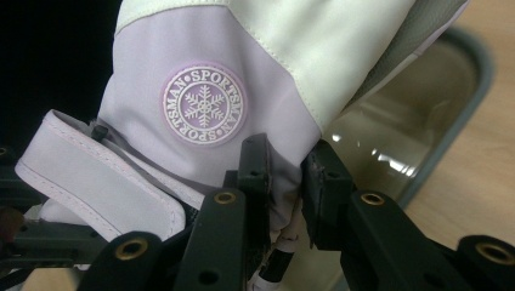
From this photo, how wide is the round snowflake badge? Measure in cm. 3
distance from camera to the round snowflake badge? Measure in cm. 9
